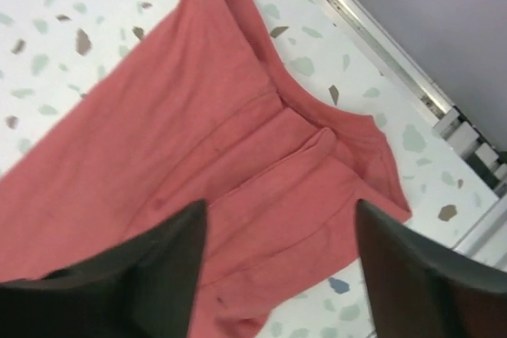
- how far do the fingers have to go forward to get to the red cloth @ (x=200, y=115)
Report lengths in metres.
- ~0.157 metres
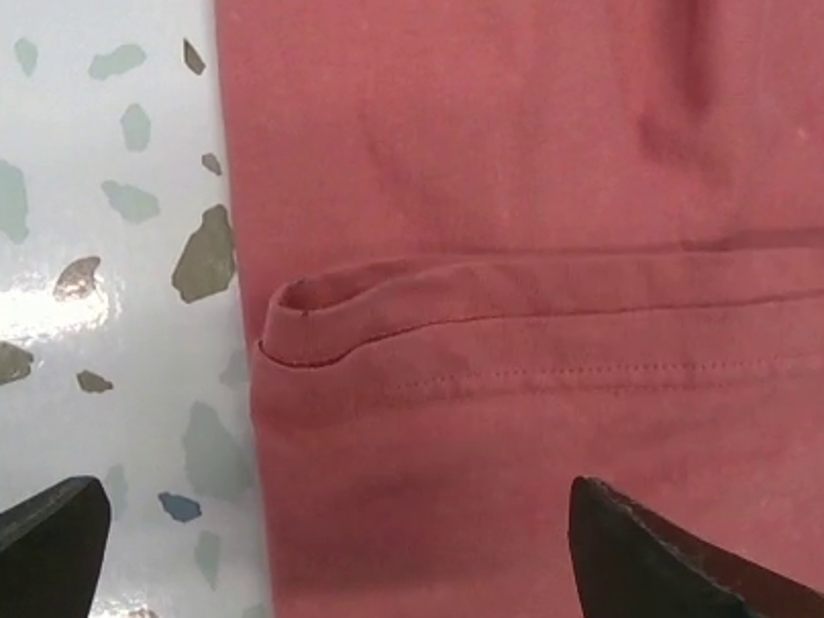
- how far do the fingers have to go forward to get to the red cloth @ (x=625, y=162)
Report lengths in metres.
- ~0.100 metres
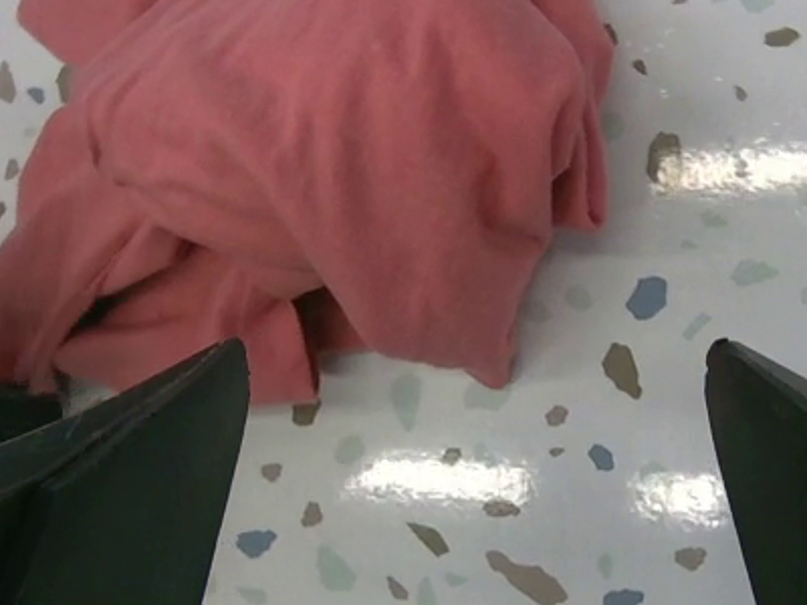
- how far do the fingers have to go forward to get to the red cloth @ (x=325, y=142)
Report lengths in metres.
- ~0.073 metres
